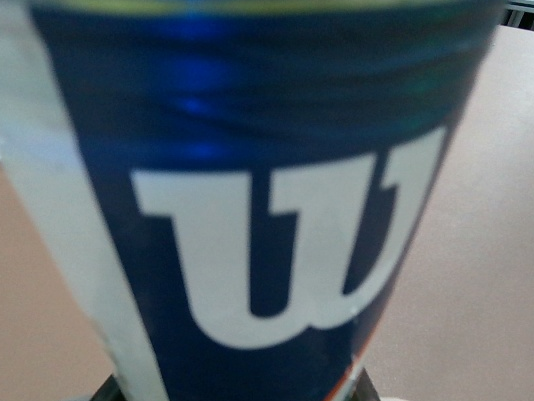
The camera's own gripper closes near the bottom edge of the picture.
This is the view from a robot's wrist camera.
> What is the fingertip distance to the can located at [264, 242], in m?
roughly 0.121 m
